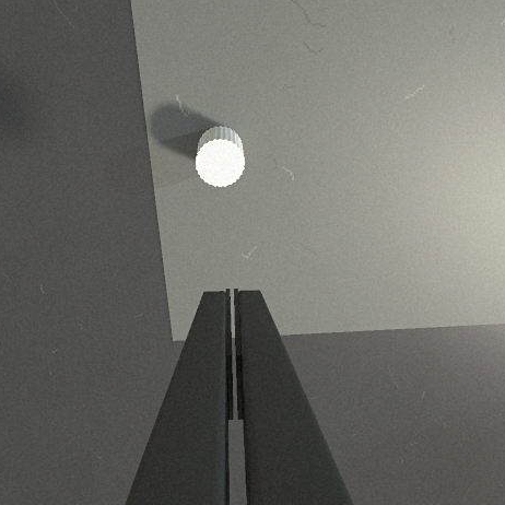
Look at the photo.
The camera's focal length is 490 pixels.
the point at (330, 373) vs the cap at (220, 156) gripper proximity: cap at (220, 156)
the point at (267, 225) left/right from fingers (inches; positive means right): +0.6
the point at (267, 225) approach depth from fingertips (inches): 3.1
